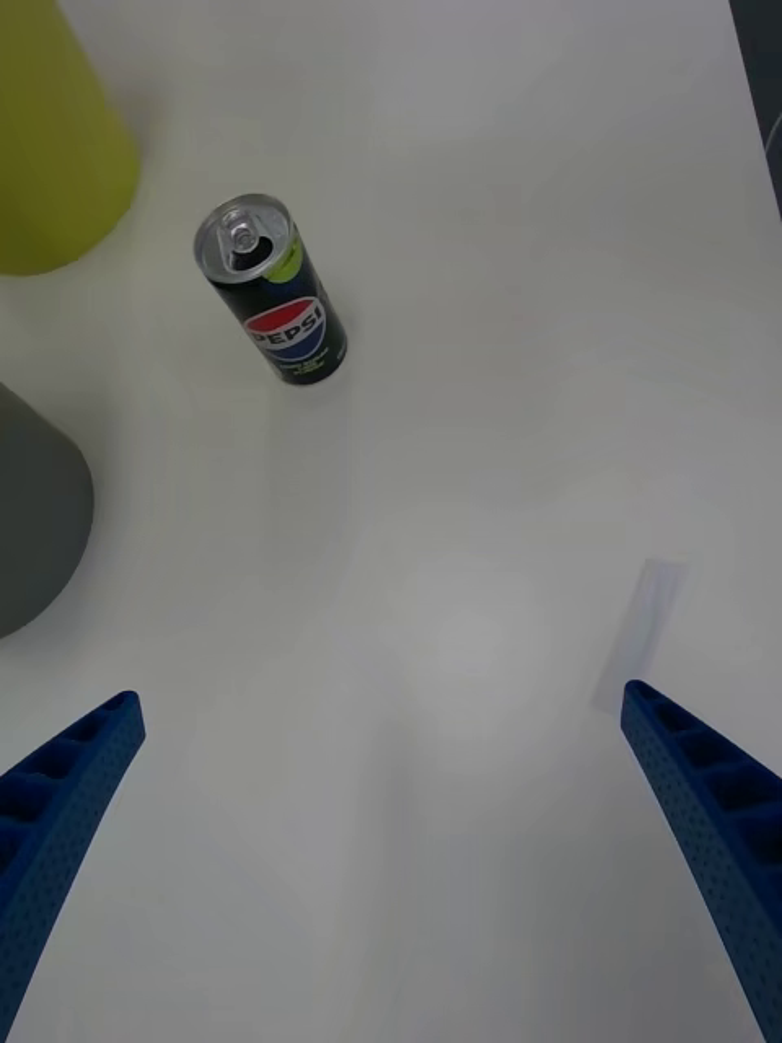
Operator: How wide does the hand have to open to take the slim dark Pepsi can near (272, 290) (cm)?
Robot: approximately 4.8 cm
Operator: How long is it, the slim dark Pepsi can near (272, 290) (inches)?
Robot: approximately 4.3 in
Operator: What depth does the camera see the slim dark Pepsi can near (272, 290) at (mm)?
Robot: approximately 315 mm
